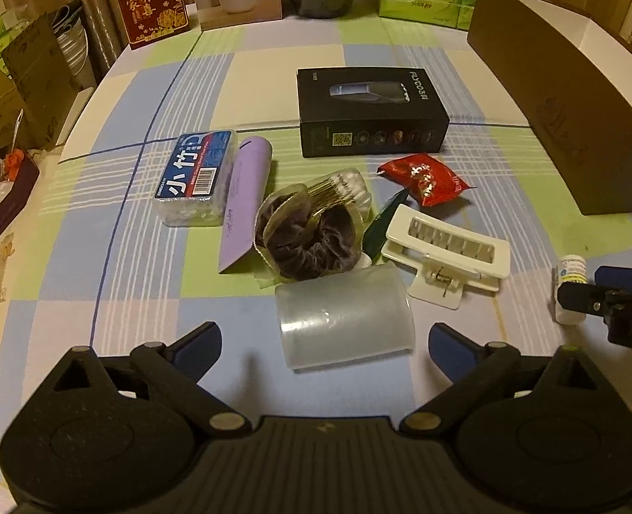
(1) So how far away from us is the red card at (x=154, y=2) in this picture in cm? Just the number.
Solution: 35.7
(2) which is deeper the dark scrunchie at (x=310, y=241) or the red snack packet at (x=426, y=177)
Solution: red snack packet
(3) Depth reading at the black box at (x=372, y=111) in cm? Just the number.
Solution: 25.1
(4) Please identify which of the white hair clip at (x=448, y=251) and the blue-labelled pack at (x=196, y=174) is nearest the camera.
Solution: white hair clip
